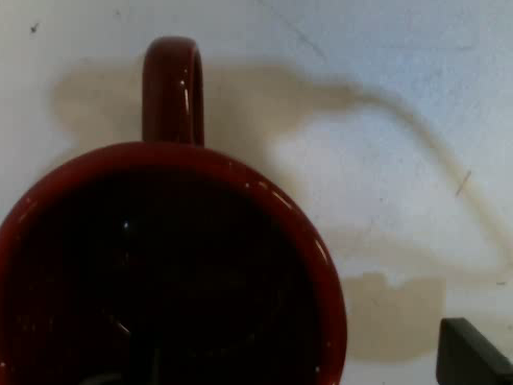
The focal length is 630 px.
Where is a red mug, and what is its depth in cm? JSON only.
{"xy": [160, 236], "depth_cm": 25.2}
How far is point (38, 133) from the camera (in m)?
0.255
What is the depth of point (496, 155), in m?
0.235
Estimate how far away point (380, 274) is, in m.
0.248
